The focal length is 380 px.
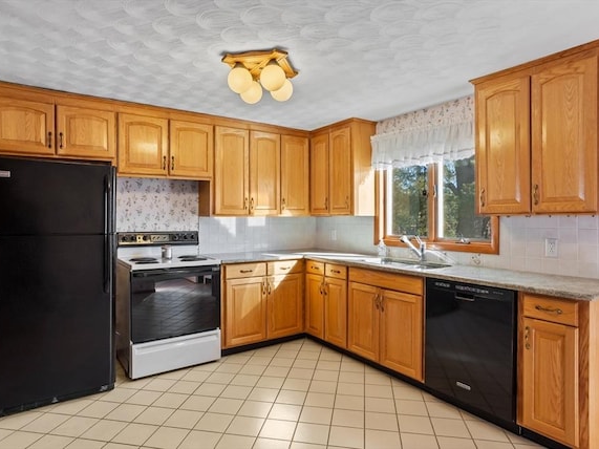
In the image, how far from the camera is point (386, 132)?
384cm

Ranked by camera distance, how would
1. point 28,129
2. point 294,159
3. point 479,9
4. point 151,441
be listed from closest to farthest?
point 479,9
point 151,441
point 28,129
point 294,159

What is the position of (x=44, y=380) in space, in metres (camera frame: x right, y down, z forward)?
(-1.74, 1.06, 2.59)

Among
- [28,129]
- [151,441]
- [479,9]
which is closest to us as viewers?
[479,9]

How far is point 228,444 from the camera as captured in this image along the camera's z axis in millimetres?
2173

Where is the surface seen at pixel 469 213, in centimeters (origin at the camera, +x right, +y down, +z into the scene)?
(143, -9, 324)

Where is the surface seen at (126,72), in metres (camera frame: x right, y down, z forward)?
(-1.19, -1.04, 2.61)

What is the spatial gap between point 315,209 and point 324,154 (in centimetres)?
62

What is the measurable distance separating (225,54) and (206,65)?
0.77ft

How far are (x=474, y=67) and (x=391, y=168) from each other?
55.6 inches

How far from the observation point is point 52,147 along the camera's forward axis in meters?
2.94

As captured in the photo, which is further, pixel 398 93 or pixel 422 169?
pixel 422 169

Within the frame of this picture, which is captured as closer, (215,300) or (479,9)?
(479,9)

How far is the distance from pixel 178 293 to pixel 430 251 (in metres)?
2.23

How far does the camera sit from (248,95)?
2471 mm

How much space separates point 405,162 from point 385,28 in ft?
5.77

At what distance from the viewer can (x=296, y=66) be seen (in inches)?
98.1

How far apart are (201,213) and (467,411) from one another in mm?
2863

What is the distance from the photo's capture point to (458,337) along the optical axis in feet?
8.37

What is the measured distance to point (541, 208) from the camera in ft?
7.85

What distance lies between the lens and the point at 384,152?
12.5 feet

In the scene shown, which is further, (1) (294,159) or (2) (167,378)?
(1) (294,159)

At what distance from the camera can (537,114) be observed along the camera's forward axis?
240 centimetres
